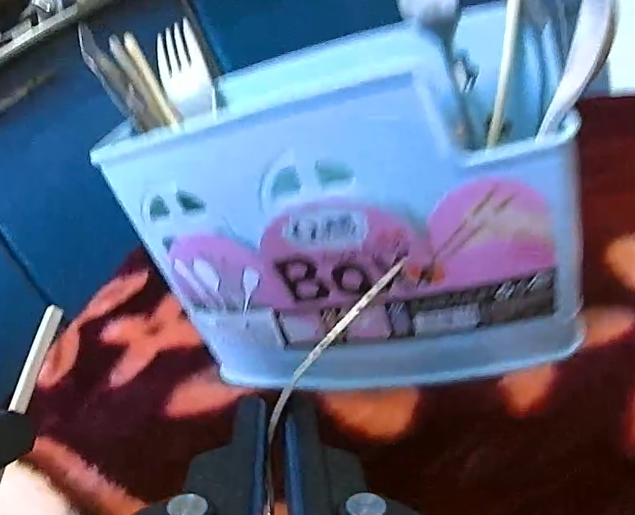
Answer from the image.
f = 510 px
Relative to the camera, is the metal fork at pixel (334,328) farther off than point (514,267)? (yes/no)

yes

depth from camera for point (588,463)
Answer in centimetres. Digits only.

15.4

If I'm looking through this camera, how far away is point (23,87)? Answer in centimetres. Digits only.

52.7

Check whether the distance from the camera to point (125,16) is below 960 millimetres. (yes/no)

yes

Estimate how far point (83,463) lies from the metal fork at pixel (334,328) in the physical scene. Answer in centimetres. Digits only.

15.6

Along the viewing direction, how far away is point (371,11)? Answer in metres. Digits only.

0.795

